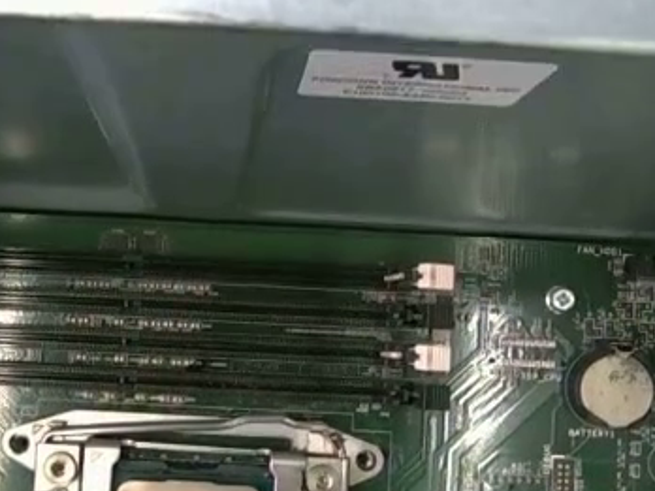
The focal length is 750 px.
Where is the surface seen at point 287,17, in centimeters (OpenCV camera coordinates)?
(-0.3, -1.7, 5.8)

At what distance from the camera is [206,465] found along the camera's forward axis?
192mm

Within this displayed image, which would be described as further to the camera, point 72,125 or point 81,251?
point 81,251

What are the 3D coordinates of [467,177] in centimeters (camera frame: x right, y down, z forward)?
(2.7, -1.3, 15.5)

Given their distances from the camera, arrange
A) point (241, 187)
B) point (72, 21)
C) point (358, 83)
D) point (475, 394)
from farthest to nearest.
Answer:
point (475, 394), point (241, 187), point (358, 83), point (72, 21)

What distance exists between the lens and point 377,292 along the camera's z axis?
0.206 meters

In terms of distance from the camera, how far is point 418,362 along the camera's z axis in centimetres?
19.2

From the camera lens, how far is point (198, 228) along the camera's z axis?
7.99 inches

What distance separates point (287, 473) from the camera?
192 mm

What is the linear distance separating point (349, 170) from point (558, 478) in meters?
0.115

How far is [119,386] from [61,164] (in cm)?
6.4

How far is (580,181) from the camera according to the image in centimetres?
15.6

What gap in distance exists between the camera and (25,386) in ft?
0.617

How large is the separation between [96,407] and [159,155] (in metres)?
0.084

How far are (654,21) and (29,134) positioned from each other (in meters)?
0.110

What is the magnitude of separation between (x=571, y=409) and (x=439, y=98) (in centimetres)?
13.4

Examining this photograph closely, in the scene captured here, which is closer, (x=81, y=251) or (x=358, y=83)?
(x=358, y=83)

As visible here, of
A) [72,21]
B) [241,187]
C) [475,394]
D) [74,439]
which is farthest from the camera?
[475,394]

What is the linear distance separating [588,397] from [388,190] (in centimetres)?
8.7

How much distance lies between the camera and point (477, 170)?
14.8 cm

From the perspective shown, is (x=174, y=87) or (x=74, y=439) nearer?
(x=174, y=87)

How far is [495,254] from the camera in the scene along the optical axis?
216 mm

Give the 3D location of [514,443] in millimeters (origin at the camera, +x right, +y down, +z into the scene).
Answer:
(51, 54, 210)
